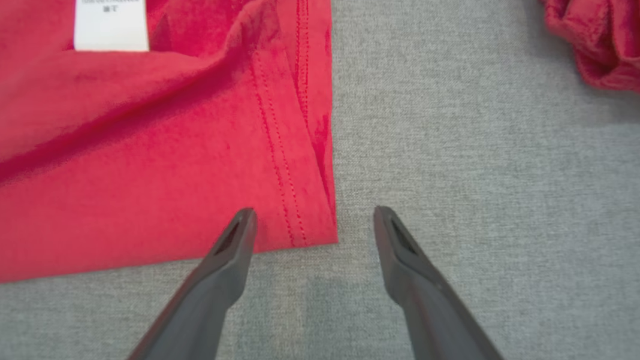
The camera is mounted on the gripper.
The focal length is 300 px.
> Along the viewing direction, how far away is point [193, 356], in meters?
Looking through the camera, point [193, 356] is about 0.060 m away.
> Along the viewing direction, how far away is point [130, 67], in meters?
Looking through the camera, point [130, 67] is about 0.113 m away.
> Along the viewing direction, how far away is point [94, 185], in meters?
Looking through the camera, point [94, 185] is about 0.124 m away.
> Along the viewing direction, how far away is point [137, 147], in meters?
Looking through the camera, point [137, 147] is about 0.128 m away.
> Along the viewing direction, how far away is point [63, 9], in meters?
Looking through the camera, point [63, 9] is about 0.139 m away.
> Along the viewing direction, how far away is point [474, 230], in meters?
Looking through the camera, point [474, 230] is about 0.133 m away.
